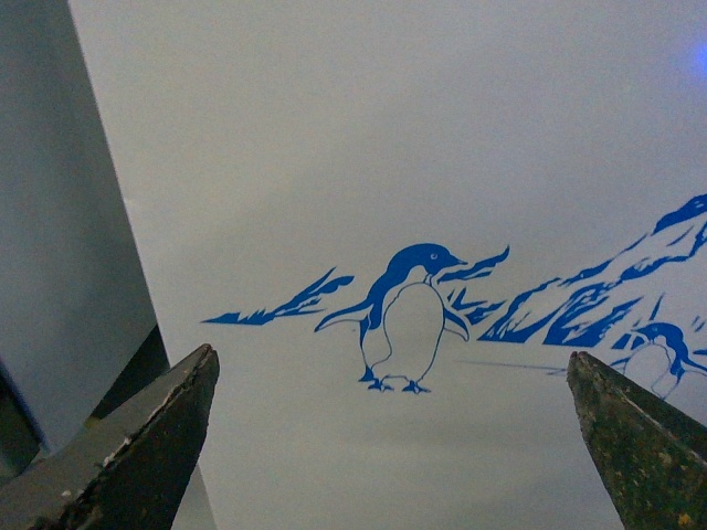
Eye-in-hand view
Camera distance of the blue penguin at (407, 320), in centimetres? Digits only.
26.3
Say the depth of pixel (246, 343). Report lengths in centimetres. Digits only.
27.9
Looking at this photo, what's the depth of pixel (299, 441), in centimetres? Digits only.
31.1
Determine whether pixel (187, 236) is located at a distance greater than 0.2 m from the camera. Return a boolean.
True
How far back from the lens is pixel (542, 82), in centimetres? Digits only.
19.7
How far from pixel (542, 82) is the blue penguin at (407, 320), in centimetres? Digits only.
14.3
